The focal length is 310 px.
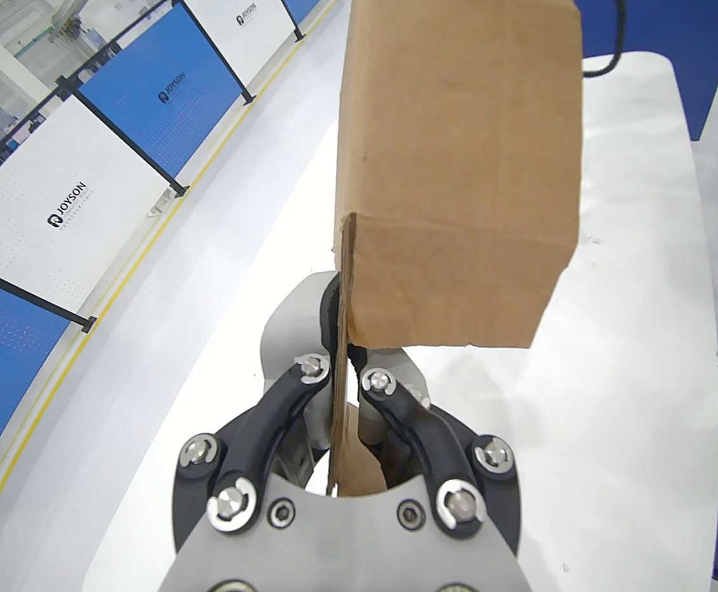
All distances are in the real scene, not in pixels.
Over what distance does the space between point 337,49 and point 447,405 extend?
358.4 centimetres

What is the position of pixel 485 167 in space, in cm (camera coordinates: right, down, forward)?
(3.6, -3.6, 8.7)

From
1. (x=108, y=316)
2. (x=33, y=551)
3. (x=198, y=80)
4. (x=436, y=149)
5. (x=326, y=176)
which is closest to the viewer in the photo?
(x=436, y=149)

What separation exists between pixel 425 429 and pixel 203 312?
1750 millimetres

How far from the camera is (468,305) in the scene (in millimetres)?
100

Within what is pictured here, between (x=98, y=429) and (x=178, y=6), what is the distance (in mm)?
3381

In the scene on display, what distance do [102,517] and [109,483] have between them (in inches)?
5.38

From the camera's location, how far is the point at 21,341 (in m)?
1.743

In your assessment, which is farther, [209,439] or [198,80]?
[198,80]

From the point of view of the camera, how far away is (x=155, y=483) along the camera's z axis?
377mm

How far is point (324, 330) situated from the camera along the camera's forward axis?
99mm

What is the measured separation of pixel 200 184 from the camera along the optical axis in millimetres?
2524

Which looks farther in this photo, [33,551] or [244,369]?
[33,551]

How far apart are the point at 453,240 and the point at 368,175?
0.030m

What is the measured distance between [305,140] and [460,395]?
88.12 inches

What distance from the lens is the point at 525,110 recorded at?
9.0 centimetres

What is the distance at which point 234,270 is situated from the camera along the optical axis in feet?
5.490

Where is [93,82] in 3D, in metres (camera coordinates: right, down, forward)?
(-1.932, -1.567, 1.992)

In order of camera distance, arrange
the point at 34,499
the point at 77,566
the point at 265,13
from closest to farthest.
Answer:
the point at 77,566 < the point at 34,499 < the point at 265,13

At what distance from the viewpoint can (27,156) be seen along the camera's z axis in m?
1.722

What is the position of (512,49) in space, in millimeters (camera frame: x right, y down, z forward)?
(46, -74, 90)

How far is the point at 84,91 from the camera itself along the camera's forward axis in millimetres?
1951

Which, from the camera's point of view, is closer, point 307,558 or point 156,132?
point 307,558
